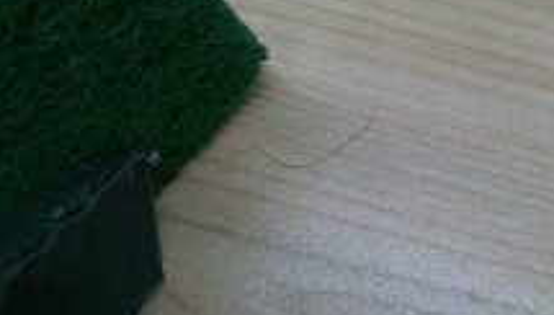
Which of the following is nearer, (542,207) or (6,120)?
(6,120)

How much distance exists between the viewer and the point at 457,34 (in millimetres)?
112

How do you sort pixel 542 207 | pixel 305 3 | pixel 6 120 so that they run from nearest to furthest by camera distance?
pixel 6 120
pixel 542 207
pixel 305 3

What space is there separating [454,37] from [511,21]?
0.042ft

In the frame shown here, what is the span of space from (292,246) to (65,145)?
4.0cm

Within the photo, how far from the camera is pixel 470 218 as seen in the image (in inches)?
3.78

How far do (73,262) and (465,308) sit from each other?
5.9cm

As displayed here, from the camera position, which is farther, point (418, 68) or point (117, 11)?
point (418, 68)

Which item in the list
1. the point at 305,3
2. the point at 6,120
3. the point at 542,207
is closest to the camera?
the point at 6,120

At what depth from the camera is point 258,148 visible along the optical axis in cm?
10.9

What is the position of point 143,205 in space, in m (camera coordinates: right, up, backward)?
(-0.018, -0.006, -0.082)

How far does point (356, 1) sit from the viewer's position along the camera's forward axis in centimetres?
11.9

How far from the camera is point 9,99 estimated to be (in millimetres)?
70

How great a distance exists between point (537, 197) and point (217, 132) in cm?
6.1

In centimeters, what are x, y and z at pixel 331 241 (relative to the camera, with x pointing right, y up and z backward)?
(1.0, -1.5, -9.9)

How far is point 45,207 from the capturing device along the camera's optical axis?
0.229ft

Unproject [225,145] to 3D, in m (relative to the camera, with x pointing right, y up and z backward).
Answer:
(-0.009, 0.002, -0.110)

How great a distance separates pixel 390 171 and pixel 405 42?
2.9cm

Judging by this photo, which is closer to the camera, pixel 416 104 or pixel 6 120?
pixel 6 120

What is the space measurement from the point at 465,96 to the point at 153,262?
0.208 feet

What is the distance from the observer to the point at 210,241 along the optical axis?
0.338 feet

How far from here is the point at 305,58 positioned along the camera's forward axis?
115mm

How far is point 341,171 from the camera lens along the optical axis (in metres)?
0.10
